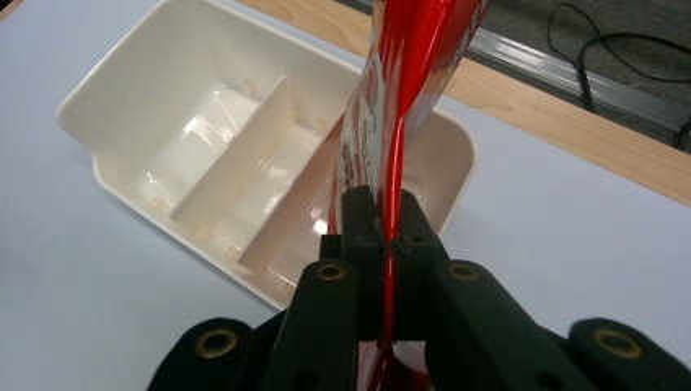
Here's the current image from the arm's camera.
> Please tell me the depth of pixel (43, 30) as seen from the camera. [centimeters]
35 centimeters
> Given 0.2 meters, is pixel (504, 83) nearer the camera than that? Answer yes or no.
No
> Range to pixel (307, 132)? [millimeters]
308 millimeters
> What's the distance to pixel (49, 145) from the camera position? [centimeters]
31 centimeters
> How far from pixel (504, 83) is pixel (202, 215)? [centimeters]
30 centimeters
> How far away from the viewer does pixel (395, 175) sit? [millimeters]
87 millimeters
